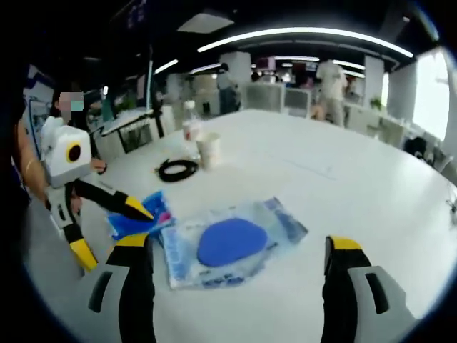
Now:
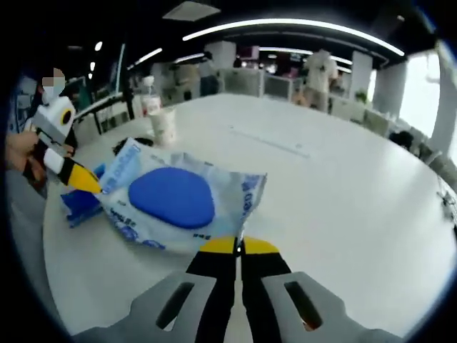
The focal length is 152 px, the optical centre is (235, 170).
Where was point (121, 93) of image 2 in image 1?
[151, 111]
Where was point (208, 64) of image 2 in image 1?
[226, 76]
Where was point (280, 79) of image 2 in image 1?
[299, 91]
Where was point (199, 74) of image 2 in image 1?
[217, 86]
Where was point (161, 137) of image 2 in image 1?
[209, 162]
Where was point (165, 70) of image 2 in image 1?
[181, 81]
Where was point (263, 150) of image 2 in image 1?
[299, 174]
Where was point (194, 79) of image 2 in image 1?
[211, 90]
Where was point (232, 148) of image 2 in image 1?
[273, 173]
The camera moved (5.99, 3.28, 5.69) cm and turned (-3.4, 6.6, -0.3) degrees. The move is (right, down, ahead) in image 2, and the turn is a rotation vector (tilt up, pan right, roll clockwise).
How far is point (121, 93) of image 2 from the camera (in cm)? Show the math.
In image 1: (151, 111)
Lens distortion: too large to triangulate
Depth ≈ 47.4 cm
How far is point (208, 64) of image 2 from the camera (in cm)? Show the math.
In image 1: (226, 76)
Lens distortion: too large to triangulate
Depth ≈ 283.1 cm
